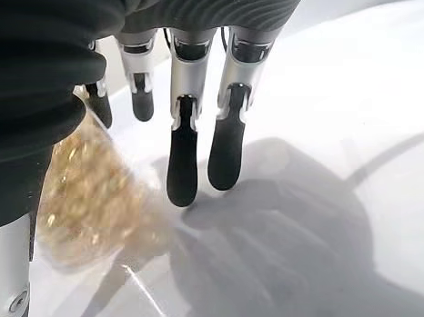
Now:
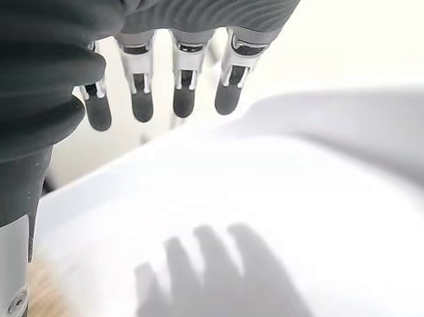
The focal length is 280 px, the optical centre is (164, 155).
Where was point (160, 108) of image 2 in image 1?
hidden
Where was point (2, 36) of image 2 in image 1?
on the gripper
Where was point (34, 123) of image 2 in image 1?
on the gripper
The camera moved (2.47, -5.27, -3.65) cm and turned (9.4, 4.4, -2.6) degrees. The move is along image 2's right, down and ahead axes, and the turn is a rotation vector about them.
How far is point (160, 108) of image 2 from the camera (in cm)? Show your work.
Same point in image 1: hidden, so can't triangulate
Depth by eye ≈ 57.8 cm
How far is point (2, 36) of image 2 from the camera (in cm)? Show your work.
Same point in image 1: it moves with the camera, so can't triangulate
Depth by eye ≈ 4.6 cm
